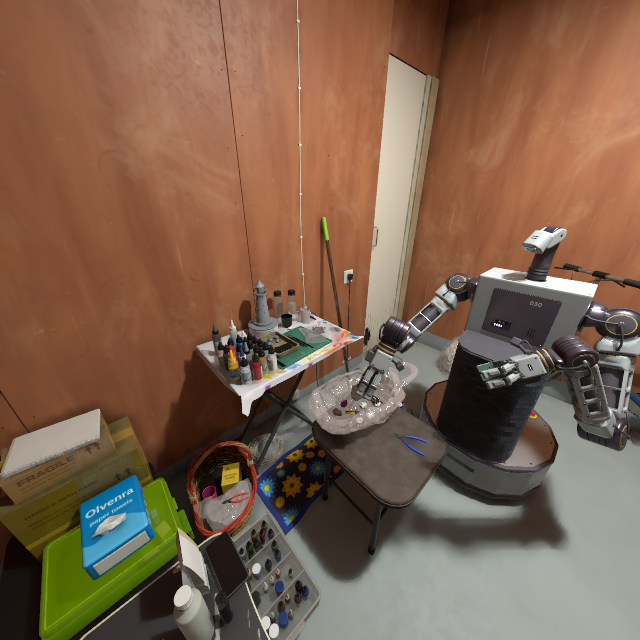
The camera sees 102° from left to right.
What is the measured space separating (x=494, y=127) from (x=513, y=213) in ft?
1.805

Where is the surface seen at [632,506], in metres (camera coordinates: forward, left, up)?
(1.173, -1.434, -0.856)

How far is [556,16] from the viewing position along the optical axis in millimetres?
1319

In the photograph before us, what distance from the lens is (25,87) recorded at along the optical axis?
0.633 metres

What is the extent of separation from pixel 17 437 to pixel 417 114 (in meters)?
2.595

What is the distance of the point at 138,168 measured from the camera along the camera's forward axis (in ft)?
2.699

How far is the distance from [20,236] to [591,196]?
2.467m

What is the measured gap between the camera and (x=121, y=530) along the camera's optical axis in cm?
75.9

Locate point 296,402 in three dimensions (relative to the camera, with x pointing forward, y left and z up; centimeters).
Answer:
(175.8, 16.2, -56.8)

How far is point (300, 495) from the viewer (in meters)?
1.207

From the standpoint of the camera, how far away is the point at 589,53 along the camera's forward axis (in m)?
1.277

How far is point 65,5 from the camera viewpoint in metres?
0.633

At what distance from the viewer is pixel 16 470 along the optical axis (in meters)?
0.720

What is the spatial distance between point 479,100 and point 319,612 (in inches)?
107.19

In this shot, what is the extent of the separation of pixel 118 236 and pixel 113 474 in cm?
80.9

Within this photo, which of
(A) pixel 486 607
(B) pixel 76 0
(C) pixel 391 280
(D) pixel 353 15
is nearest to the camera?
(B) pixel 76 0

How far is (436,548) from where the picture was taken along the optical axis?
1031 mm

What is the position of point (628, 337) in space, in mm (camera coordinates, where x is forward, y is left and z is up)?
(802, -969, -55)

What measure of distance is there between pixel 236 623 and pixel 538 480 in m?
1.278

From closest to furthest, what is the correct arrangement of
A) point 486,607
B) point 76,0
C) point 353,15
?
point 76,0
point 486,607
point 353,15

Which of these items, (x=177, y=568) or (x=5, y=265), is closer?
(x=5, y=265)

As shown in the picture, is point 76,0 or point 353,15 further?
point 353,15

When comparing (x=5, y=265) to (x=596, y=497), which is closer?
(x=5, y=265)
